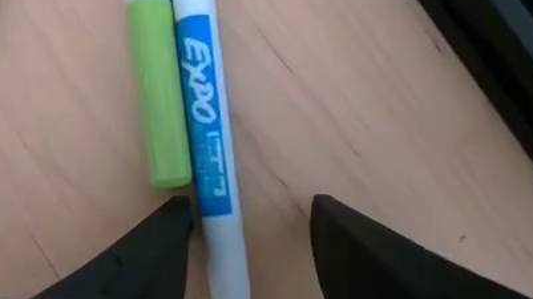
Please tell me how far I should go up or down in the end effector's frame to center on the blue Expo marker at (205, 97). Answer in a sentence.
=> Looking through the wrist camera, the vertical separation between the gripper's forward line and the blue Expo marker at (205, 97) is 0.030 m up.
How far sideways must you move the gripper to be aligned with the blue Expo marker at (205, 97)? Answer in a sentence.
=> For the fingers to line up with the blue Expo marker at (205, 97), the hand should shift 0.010 m to the left.
